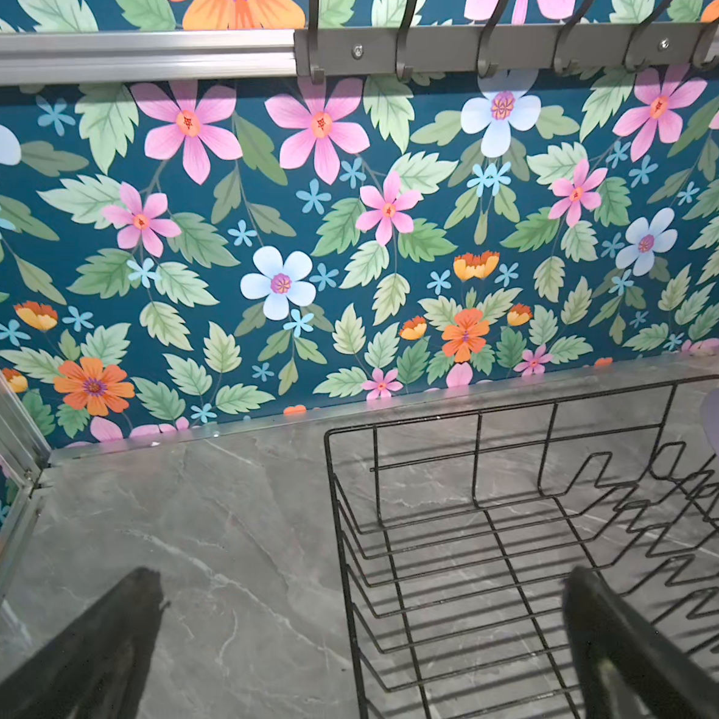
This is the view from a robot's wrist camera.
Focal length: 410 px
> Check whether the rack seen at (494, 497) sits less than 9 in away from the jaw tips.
nope
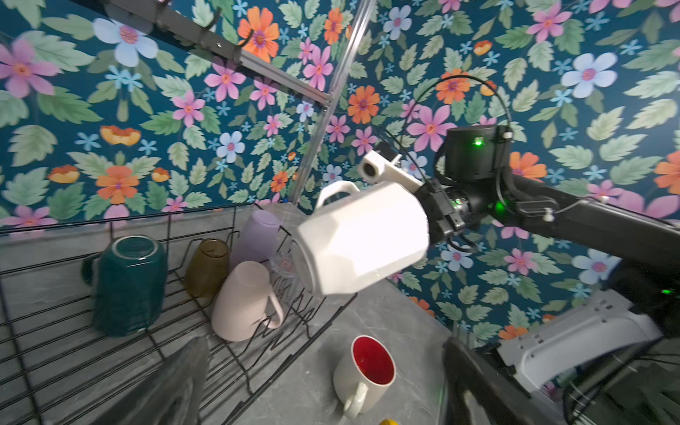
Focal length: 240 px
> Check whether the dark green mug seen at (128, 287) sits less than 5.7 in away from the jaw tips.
nope
